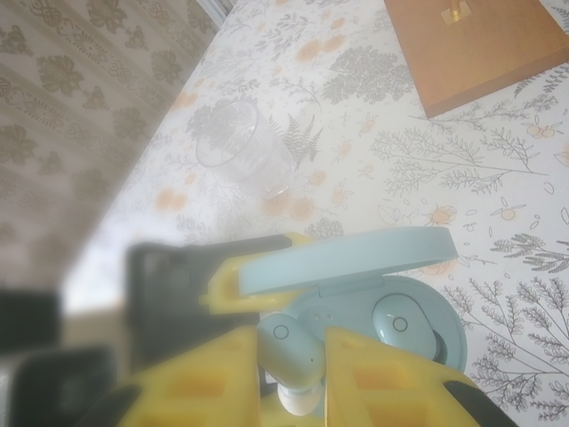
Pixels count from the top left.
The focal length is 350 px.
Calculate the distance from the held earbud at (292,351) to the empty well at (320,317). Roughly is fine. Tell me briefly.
Estimated: 2cm.

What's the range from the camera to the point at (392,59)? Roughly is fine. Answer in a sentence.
Its depth is about 40cm.

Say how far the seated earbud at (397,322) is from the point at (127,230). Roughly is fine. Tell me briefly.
~53cm

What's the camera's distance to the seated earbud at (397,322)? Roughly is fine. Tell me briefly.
Somewhere near 10cm.

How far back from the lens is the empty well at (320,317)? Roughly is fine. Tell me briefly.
Roughly 10cm from the viewpoint.

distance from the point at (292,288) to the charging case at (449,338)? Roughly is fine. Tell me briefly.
approx 5cm

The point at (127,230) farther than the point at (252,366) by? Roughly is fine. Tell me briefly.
Roughly 48cm farther from the camera.

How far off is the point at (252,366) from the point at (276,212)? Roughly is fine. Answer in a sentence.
That's roughly 33cm.

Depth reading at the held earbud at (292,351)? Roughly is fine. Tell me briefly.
9cm.

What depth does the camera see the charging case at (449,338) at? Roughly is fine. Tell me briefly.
Close to 10cm.

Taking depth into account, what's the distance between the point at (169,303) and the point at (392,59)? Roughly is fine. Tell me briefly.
38cm

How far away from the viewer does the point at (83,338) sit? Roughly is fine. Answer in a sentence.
The point at (83,338) sits about 11cm away.

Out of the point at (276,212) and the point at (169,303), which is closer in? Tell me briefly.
The point at (169,303), it seems.

